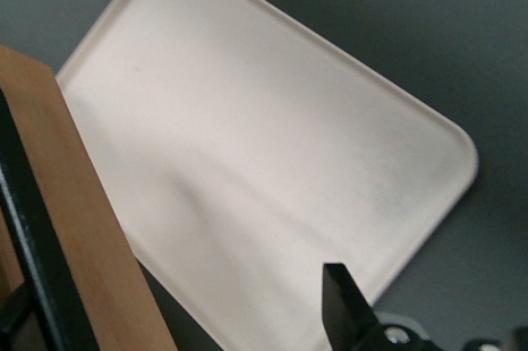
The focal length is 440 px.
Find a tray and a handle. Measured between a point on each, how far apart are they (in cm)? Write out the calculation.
Tray: at (278, 178), depth ≈ 40.0 cm
Handle: at (18, 212), depth ≈ 12.9 cm
Offset in the image plane ≈ 11.8 cm
Depth offset = 40.0 - 12.9 = 27.1 cm
Distance = sqrt(offset in the image plane^2 + depth offset^2) = sqrt(11.8^2 + 27.1^2) = 29.6 cm
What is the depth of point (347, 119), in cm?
39.1
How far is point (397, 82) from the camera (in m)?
0.384
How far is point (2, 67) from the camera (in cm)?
23.4
